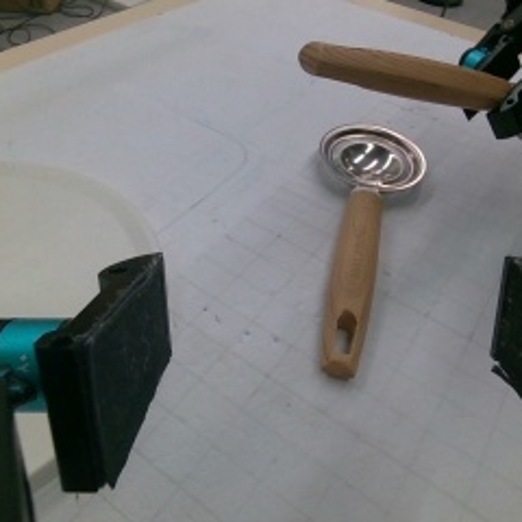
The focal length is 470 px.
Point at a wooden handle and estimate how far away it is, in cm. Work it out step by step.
Pixel: (418, 79)
Edge pixels: (400, 93), (407, 55)
Apparent size = √((407 − 400)² + (93 − 55)²) = 39 px
Real size ≈ 1.6 cm
Depth = focal length × real size ÷ apparent size = 470 × 1.6 ÷ 39 = 19.3 cm
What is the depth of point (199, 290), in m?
0.244
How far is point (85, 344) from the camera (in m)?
0.067
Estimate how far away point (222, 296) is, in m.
0.243
